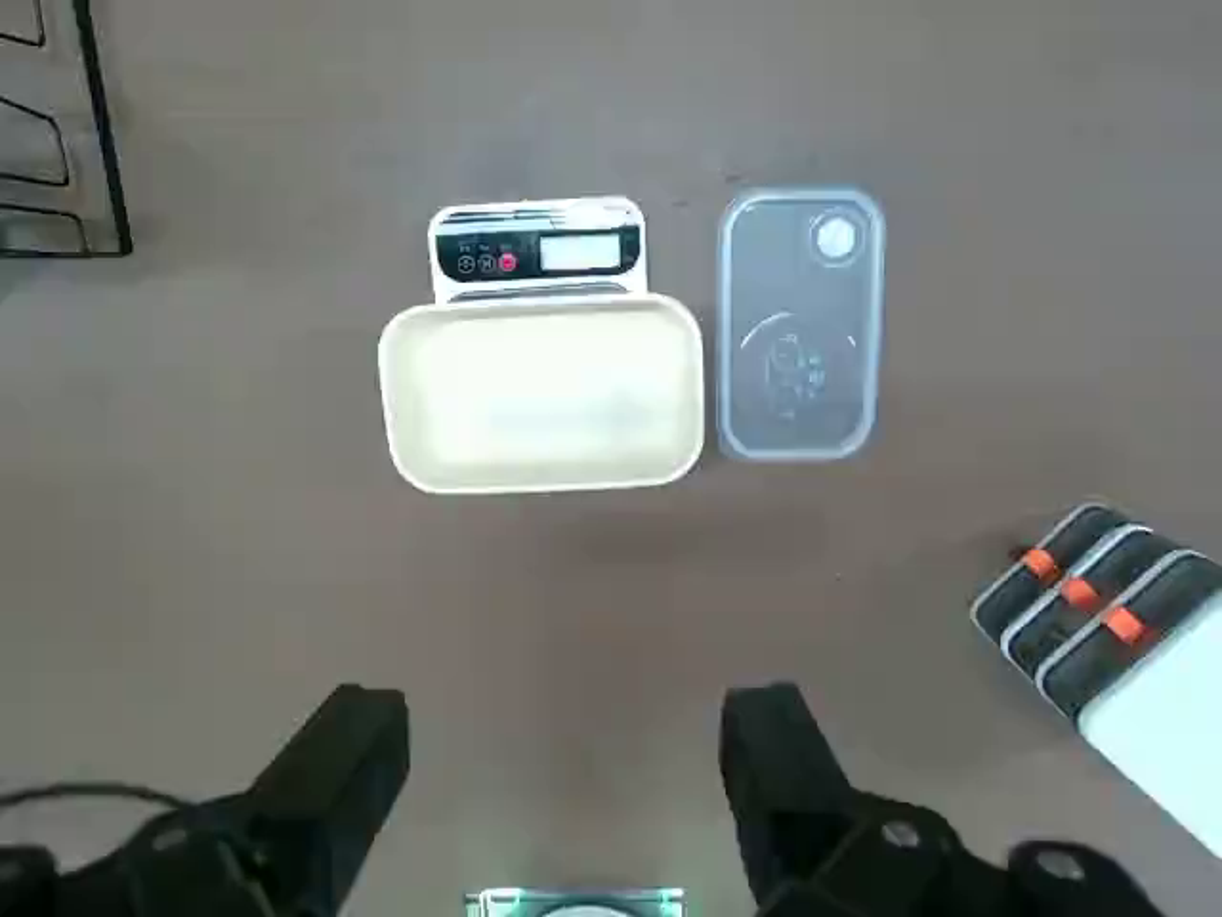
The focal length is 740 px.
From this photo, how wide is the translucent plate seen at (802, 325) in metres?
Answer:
approximately 0.118 m
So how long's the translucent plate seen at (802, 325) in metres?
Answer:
approximately 0.192 m
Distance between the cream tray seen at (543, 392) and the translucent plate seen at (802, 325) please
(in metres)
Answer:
approximately 0.192 m
